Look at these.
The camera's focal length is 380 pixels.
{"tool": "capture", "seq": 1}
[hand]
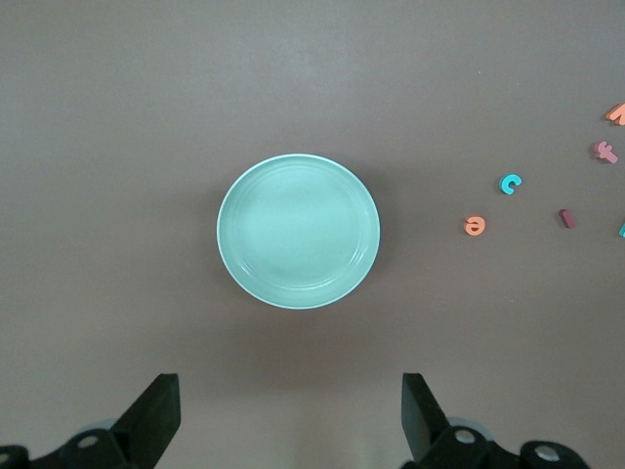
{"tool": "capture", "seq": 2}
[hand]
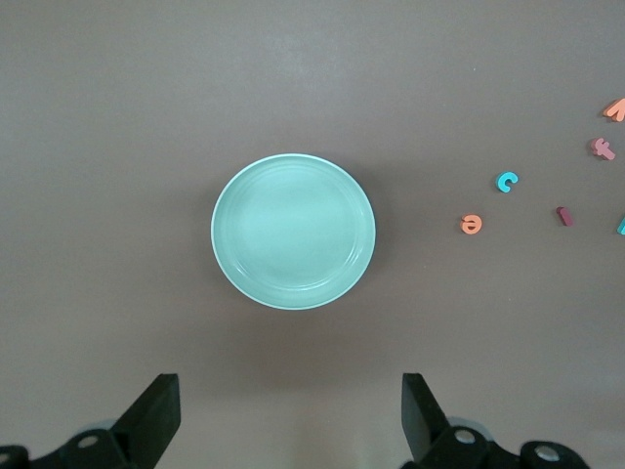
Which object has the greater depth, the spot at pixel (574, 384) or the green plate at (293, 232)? the spot at pixel (574, 384)
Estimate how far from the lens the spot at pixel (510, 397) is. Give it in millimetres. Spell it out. five hundred seventy-five millimetres
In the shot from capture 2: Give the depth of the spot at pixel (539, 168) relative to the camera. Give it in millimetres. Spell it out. four hundred sixty-seven millimetres
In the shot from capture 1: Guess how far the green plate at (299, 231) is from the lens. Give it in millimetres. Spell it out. four hundred eighty-one millimetres
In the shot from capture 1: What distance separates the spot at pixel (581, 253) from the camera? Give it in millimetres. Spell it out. five hundred eight millimetres
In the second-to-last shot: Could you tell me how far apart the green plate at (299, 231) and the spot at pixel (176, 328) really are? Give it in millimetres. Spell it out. two hundred twenty-two millimetres
